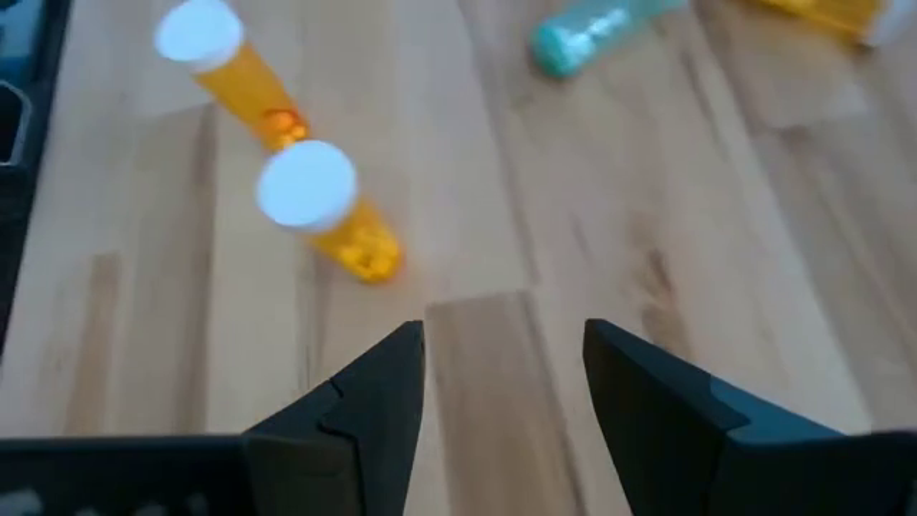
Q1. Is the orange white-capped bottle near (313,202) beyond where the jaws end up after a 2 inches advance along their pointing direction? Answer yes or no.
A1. no

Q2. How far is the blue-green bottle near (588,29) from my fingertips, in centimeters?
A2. 14.0

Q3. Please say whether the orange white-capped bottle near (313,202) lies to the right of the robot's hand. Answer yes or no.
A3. no

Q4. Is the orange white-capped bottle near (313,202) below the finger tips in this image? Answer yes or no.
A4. no

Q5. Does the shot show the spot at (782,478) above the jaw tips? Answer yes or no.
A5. no

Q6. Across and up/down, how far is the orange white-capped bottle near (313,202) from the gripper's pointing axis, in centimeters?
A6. 5.2 to the left, 2.6 up

